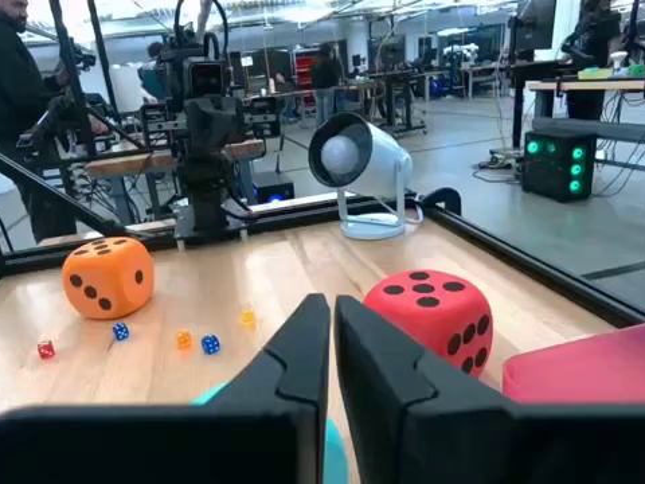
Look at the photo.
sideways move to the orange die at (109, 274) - Left by 22 cm
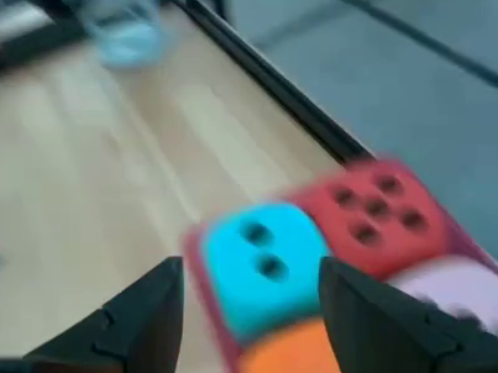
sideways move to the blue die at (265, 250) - Right by 2 cm
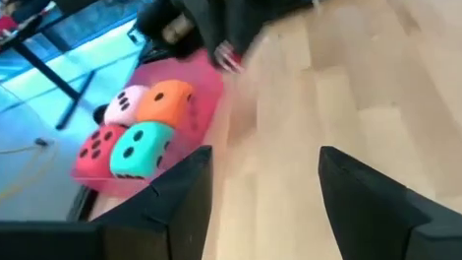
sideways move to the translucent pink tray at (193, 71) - Left by 8 cm
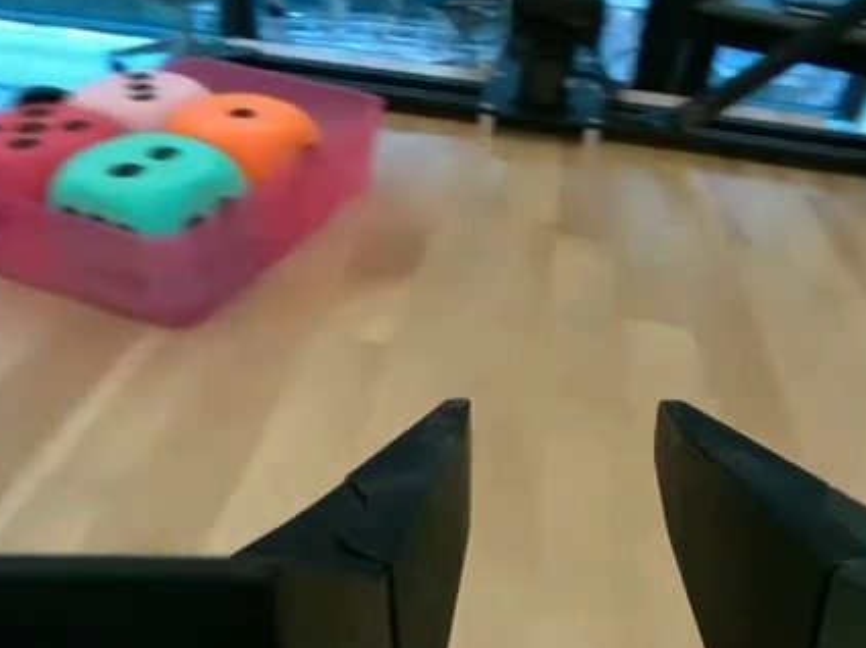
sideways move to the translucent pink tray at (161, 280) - Left by 19 cm
